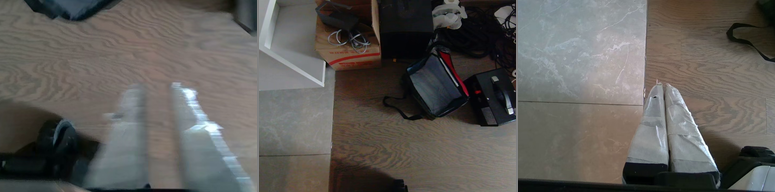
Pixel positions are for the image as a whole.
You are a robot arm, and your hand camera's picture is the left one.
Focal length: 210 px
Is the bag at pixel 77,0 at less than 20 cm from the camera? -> no
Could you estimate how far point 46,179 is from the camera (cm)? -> 43.3 cm
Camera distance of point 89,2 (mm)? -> 339 mm
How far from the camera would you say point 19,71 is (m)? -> 0.602 m
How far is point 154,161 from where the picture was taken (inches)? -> 28.1 in
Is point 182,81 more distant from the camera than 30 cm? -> yes
